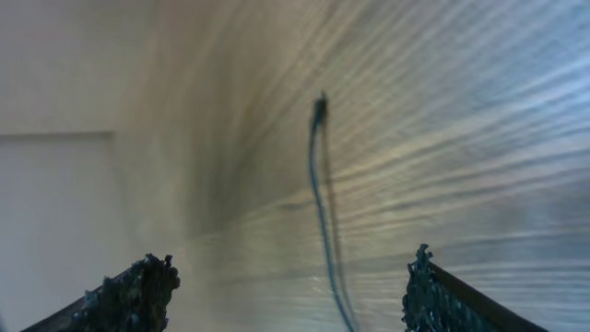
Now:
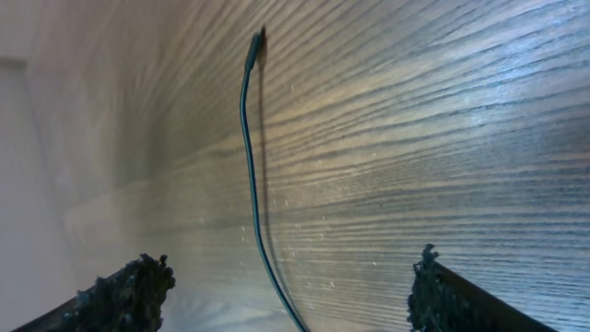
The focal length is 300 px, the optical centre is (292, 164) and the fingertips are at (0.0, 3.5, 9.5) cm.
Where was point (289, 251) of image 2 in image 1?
[365, 302]
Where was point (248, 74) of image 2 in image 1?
[311, 134]
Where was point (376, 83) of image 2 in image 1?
[440, 137]
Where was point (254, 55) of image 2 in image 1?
[317, 118]
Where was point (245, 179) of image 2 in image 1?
[316, 230]
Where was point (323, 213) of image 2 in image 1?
[397, 263]
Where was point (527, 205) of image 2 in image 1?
out of view
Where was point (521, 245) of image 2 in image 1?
out of view
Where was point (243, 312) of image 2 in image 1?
out of view
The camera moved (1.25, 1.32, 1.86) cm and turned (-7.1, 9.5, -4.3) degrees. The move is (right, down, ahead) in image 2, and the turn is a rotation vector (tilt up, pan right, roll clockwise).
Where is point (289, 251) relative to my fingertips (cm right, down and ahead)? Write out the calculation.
Match in image 1: (365, 302)
Lens distortion: small, but the shift is too small to rely on once the turn is undone
Depth by eye: about 24.4 cm
Right of the camera = (x - centre x) * depth / focal length = (289 - 292) * 24.4 / 300 = -0.2 cm
Down from the camera = (y - centre y) * depth / focal length = (251 - 164) * 24.4 / 300 = 7.1 cm
Offset = (right, down, depth) - fingertips = (-0.2, 7.1, 24.4) - (0.0, 3.5, 9.5) = (-0.2, 3.6, 14.9) cm
Between the fingers? no
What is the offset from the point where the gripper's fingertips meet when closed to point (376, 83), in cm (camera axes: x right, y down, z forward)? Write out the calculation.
Match in image 1: (440, 137)
Lens distortion: small
With the camera's turn undone = (440, 137) rotated by (7.1, -9.5, 4.3) degrees = (387, 111)
Shift in y = 111 - 83 = 28 px
Pixels from centre = 111 - 164 = -53 px
Depth = (focal length * move down - pixels from centre * move ahead) / shift = (300 * 1.32 - (-53) * 1.86) / 28 = (396 - (-98.58)) / 28 = 494.58 / 28 = 17.7 cm
Right of the camera = (x - centre x) * depth / focal length = (376 - 292) * 17.7 / 300 = 5.0 cm
Down from the camera = (y - centre y) * depth / focal length = (83 - 164) * 17.7 / 300 = -4.8 cm
Offset = (right, down, depth) - fingertips = (5.0, -4.8, 17.7) - (0.0, 3.5, 9.5) = (5.0, -8.3, 8.2) cm
Between the fingers? no
